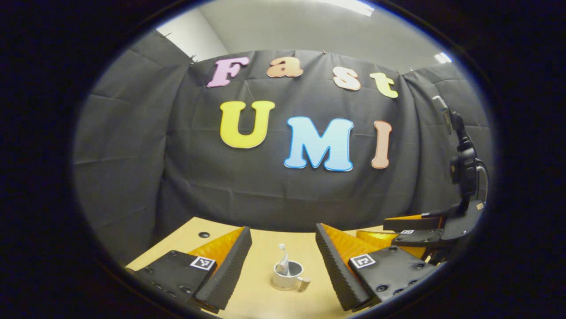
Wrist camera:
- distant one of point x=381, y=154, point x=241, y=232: point x=381, y=154
